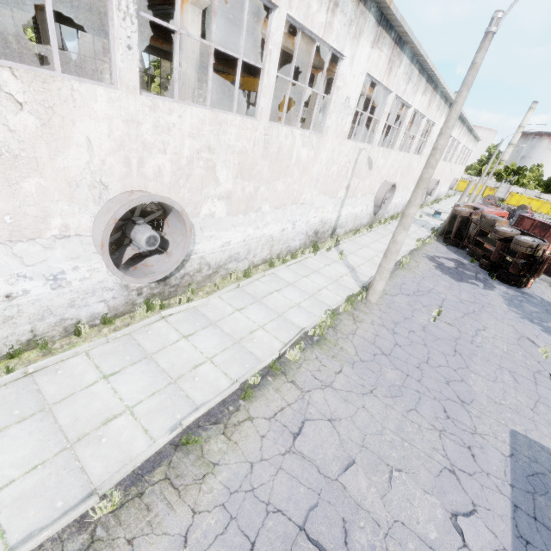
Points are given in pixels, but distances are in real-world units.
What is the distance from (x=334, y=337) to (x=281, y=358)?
215cm

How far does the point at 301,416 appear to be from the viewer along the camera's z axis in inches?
240

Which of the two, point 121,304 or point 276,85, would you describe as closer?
point 121,304

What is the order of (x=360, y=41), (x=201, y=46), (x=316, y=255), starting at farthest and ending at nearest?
(x=201, y=46), (x=316, y=255), (x=360, y=41)

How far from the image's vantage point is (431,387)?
7.66m

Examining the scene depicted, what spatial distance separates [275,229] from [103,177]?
6818 mm

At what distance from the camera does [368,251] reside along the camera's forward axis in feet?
53.2

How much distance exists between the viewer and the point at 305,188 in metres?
12.0

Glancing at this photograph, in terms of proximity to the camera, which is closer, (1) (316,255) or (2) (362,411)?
(2) (362,411)

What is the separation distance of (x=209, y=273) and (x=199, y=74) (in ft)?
55.4

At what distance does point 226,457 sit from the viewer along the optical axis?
5.07m

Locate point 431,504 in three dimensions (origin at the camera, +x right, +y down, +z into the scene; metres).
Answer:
(2.85, 4.16, 5.02)

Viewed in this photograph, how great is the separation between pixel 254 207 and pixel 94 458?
7963 mm

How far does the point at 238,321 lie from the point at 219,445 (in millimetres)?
3720

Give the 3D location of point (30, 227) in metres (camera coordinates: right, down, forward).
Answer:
(-4.60, -0.90, 5.17)

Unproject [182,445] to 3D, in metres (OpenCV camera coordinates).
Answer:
(-1.73, 3.14, 5.09)

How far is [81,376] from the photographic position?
586 cm

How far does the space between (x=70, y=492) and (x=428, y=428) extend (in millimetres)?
7117

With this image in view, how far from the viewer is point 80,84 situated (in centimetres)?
482

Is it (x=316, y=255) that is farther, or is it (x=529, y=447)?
(x=316, y=255)

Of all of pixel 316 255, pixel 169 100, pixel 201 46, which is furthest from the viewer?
pixel 201 46

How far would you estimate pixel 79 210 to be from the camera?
5.67 meters

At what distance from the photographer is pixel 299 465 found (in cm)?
520
